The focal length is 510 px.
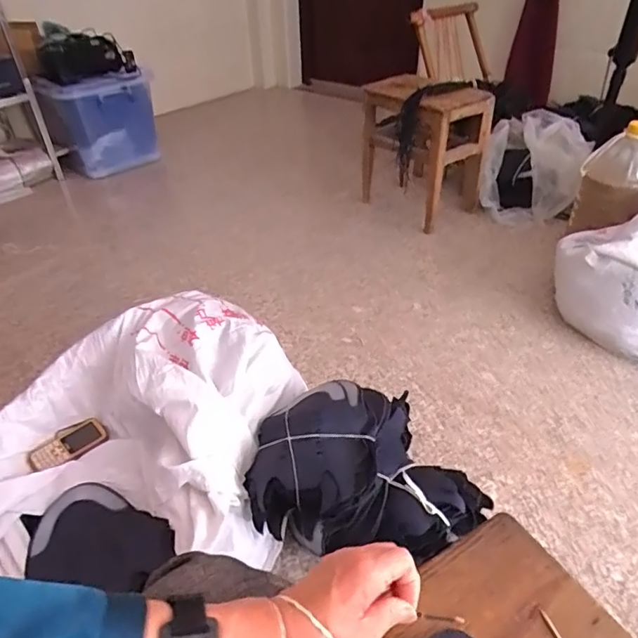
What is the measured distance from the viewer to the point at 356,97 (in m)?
2.212

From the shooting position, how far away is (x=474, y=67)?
197.8 centimetres

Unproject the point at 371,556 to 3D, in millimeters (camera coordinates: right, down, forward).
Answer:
(39, 175, 374)

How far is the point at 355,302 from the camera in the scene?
1398mm

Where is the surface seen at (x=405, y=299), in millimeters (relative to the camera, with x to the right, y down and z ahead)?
(246, -55, 1435)

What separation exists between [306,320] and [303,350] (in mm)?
103

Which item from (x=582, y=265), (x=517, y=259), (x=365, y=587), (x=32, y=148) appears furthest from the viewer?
(x=32, y=148)

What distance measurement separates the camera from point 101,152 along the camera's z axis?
1987 mm

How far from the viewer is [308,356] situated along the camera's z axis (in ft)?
4.178

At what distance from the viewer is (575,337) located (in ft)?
4.221

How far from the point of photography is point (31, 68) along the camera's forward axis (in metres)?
2.224

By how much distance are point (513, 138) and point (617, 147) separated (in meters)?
0.390

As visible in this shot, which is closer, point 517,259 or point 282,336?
point 282,336

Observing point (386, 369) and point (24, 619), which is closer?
point (24, 619)

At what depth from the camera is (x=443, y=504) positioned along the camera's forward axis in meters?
0.859

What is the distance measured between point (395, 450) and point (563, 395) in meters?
0.519

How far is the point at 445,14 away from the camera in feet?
5.837

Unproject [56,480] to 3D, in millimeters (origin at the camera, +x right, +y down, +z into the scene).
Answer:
(-444, 274, 856)

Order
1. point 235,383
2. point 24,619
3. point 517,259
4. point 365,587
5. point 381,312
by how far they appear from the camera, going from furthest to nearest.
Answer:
point 517,259 > point 381,312 > point 235,383 > point 365,587 > point 24,619

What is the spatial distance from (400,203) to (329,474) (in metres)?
1.229

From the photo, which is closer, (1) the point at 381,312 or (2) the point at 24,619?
(2) the point at 24,619

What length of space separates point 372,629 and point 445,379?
34.84 inches

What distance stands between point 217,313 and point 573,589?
2.364 ft
